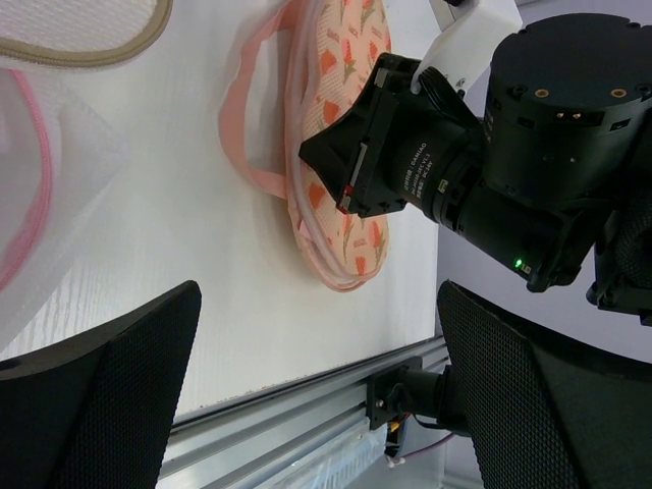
pixel <557, 381> distance from lens: 8 cm
pixel <288, 388> → pixel <485, 42> length: 31 cm
deeper of pixel <485, 42> and pixel <288, 388>: pixel <288, 388>
depth diff pixel <513, 286> - pixel <517, 368>: 71 cm
